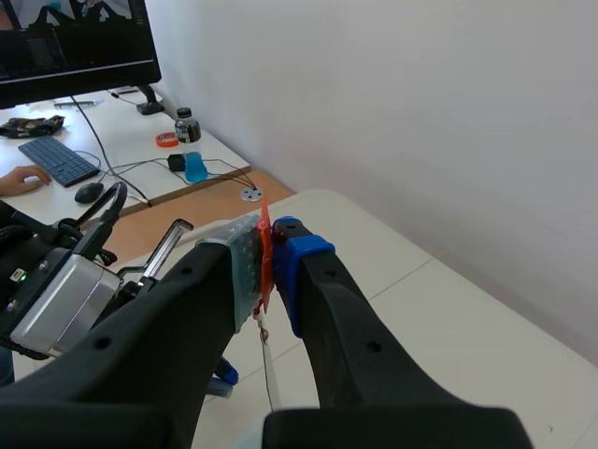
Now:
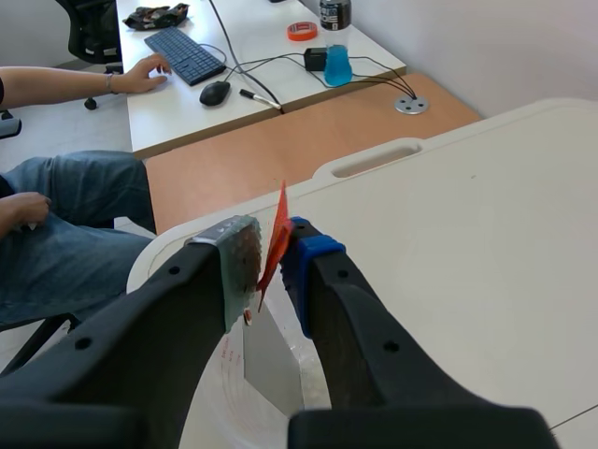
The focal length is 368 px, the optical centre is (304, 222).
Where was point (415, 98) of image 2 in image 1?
[255, 189]
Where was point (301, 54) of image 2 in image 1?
[165, 159]
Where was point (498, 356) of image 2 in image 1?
[253, 334]
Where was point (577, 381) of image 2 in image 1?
[291, 338]
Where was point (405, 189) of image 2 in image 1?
hidden
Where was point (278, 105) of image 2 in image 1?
[146, 200]
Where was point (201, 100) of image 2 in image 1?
[76, 199]
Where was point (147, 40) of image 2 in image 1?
[21, 147]
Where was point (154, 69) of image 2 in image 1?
[30, 176]
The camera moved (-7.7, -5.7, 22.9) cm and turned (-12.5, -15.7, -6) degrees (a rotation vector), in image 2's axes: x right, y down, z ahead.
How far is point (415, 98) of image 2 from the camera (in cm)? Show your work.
In image 1: (255, 189)
Lens distortion: small
Corrected for the turn = (255, 189) rotated by (12.5, 15.7, 6) degrees = (365, 105)
Shift in x = 365 − 415 = -50 px
Pixels from centre = 365 − 304 = 61 px
Depth = (focal length × move right − pixels from centre × move ahead) / shift = (368 × (-7.7) − 61 × 22.9) / (-50) = (-2833.6 − 1396.9) / (-50) = -4230.5 / (-50) = 84.6 cm
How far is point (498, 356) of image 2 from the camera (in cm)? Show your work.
In image 1: (253, 334)
Lens distortion: small
Corrected for the turn = (253, 334) rotated by (12.5, 15.7, 6) degrees = (348, 250)
Shift in x = 348 − 498 = -150 px
Pixels from centre = 348 − 304 = 44 px
Depth = (focal length × move right − pixels from centre × move ahead) / shift = (368 × (-7.7) − 44 × 22.9) / (-150) = (-2833.6 − 1007.6) / (-150) = -3841.2 / (-150) = 25.6 cm
